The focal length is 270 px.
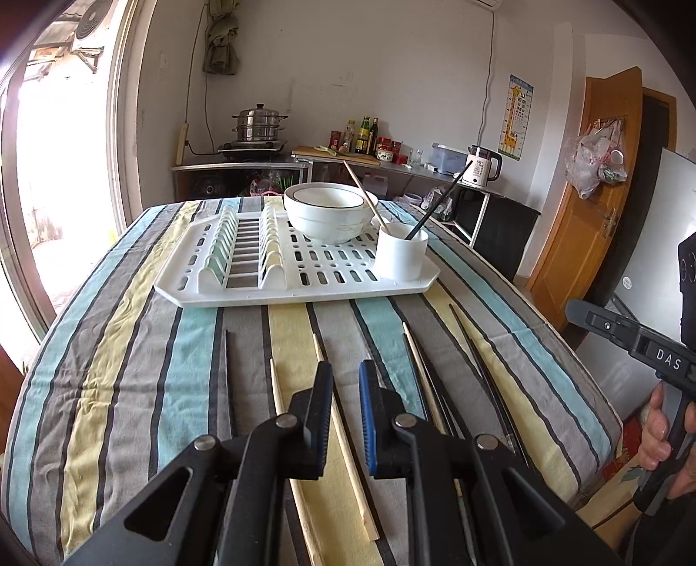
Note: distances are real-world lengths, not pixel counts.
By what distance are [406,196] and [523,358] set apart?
1531mm

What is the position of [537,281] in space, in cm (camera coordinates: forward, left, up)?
(177.4, -159.1, 14.3)

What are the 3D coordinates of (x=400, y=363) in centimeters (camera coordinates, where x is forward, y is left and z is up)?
(25.2, -5.6, -6.2)

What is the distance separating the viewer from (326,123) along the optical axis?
1392 mm

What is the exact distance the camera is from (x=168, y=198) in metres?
1.09

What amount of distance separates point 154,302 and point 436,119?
5.965 ft

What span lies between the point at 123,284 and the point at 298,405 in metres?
0.36

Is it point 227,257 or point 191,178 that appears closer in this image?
point 227,257

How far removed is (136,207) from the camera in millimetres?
885

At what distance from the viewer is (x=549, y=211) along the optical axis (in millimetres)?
1532

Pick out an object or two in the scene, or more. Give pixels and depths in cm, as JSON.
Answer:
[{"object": "white cup", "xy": [400, 257], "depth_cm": 33.1}, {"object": "black chopstick", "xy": [229, 379], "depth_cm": 20.8}, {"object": "white bowl", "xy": [326, 218], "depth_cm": 36.3}, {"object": "white drying rack", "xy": [305, 296], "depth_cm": 29.0}]

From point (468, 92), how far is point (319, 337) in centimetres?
192.5

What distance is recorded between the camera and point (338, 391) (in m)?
0.22

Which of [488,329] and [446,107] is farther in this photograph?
[446,107]

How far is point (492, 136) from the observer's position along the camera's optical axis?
142.8cm

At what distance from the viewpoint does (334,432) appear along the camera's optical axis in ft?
0.61

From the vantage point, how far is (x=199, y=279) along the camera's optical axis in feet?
0.88

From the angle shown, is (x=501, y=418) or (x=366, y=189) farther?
(x=366, y=189)
